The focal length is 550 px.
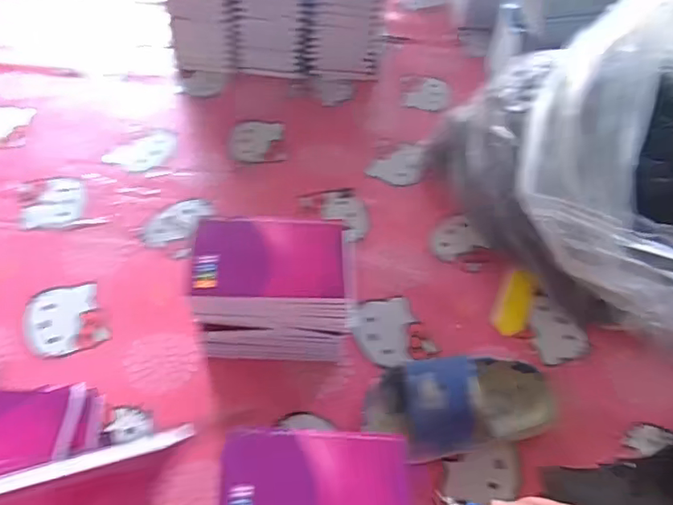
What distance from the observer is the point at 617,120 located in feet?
1.666

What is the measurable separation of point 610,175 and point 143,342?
1.532 feet

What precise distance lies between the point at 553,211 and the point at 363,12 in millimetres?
403

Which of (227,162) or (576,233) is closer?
(576,233)

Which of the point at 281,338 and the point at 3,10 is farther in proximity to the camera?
the point at 3,10

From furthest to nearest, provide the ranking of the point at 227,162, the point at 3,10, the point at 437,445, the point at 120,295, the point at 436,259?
the point at 3,10
the point at 227,162
the point at 436,259
the point at 120,295
the point at 437,445

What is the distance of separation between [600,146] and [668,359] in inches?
8.76

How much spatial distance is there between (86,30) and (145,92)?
0.227 m

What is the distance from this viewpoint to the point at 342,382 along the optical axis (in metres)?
0.518

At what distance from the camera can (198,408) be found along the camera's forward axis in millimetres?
493

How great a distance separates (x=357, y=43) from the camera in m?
0.752

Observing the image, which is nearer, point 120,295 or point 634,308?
point 634,308

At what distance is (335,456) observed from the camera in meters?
0.394

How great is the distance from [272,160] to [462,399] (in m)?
0.400

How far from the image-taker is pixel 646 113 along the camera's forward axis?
0.495 meters

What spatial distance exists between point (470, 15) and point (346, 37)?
25.3cm

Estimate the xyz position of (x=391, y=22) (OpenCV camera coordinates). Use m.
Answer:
(0.092, -0.388, 0.920)

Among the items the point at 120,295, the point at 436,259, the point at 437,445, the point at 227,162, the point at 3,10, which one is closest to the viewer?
the point at 437,445

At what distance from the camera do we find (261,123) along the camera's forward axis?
2.337 ft

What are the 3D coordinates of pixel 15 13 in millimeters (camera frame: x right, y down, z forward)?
(-504, -376, 860)

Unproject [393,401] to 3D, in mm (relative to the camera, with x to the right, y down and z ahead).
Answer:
(50, 131, 482)

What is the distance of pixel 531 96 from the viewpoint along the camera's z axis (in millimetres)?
564

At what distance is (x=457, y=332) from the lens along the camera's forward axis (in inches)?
22.61
